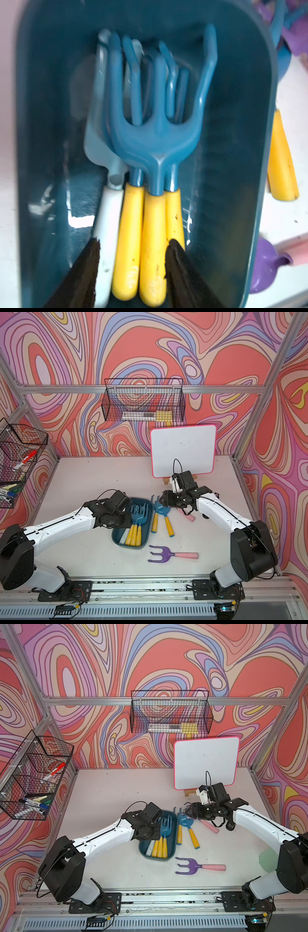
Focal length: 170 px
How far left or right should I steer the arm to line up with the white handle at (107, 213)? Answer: Left 0.021m
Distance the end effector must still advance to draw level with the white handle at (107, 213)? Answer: 0.050m
